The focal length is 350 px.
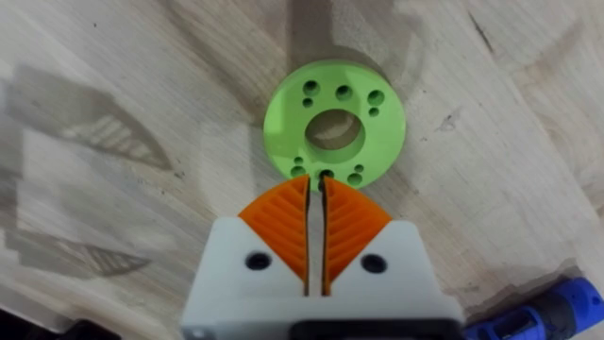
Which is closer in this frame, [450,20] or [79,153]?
[450,20]

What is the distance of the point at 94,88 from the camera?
0.690 feet

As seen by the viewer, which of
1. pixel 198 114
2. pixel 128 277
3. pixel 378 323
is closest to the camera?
pixel 378 323

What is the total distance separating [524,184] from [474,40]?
0.120m

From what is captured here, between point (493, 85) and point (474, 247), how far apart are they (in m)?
0.142

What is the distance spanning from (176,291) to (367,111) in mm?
237

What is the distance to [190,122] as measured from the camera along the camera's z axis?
0.732 feet

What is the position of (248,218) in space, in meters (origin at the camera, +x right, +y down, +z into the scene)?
(-0.027, 0.025, 0.160)

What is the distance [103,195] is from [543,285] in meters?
0.381

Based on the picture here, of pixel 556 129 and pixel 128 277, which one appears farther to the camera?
pixel 128 277

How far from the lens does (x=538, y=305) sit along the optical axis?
0.301 m

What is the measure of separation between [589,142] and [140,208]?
1.059 feet

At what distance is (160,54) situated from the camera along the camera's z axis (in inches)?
7.87

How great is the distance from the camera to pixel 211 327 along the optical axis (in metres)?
0.104

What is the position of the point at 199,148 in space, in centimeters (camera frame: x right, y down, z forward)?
(-7.2, -1.1, 23.3)

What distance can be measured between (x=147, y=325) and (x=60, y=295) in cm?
8.1

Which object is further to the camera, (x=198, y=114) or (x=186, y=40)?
(x=198, y=114)

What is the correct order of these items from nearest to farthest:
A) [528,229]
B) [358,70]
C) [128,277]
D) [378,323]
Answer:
1. [378,323]
2. [358,70]
3. [528,229]
4. [128,277]

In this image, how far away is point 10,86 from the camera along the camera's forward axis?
20.9cm

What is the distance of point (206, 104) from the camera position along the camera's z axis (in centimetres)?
21.7

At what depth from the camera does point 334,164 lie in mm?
219

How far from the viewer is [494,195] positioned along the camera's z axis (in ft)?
0.846

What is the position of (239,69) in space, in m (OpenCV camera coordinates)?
(-0.040, -0.057, 0.205)
